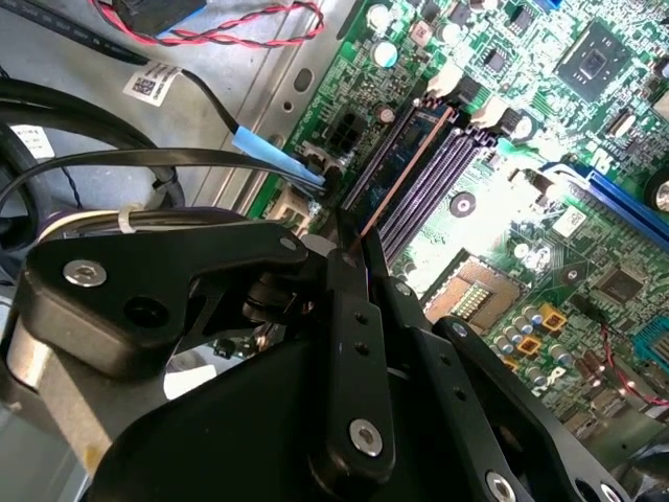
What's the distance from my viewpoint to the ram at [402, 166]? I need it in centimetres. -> about 16.6cm
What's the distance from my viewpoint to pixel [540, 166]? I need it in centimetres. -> about 17.7cm
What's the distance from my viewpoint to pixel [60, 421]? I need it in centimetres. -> about 6.5cm
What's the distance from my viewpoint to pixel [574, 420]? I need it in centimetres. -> about 25.8cm
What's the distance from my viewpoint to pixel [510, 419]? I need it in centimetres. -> about 9.1cm
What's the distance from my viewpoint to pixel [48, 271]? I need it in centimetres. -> about 6.6cm
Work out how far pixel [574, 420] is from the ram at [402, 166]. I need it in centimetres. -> about 20.9cm
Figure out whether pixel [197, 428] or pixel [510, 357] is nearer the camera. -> pixel [197, 428]
